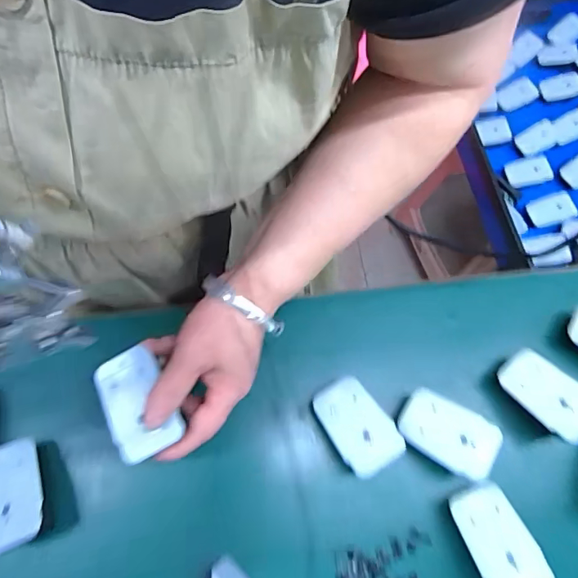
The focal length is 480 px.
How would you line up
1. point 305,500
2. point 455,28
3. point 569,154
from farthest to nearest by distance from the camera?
point 569,154
point 305,500
point 455,28

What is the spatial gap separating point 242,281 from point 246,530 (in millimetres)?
217

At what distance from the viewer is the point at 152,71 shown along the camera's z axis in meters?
0.171

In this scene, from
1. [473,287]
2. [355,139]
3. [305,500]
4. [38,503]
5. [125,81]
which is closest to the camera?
[125,81]

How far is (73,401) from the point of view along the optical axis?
1.403 ft

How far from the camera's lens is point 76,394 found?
0.431 m

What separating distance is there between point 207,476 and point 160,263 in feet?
0.657

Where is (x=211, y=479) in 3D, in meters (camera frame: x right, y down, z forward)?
(-0.067, 0.162, 0.425)

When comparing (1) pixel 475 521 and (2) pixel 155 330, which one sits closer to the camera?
(1) pixel 475 521

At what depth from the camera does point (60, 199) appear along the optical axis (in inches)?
8.86

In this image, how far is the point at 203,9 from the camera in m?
0.152

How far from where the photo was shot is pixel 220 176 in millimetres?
214

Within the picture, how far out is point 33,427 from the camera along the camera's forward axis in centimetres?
40.5

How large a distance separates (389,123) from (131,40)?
0.546 ft

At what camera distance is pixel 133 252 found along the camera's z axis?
316 millimetres

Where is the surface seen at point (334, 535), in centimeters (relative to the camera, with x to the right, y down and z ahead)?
(3.5, 18.9, 38.7)

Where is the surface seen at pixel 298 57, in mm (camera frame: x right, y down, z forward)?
(4, -93, 185)

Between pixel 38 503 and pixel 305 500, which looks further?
pixel 305 500

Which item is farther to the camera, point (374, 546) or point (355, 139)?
point (374, 546)

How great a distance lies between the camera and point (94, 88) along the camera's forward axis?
0.178 metres

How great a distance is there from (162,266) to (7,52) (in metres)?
0.185

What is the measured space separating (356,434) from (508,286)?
21.2 centimetres

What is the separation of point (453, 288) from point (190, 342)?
266mm
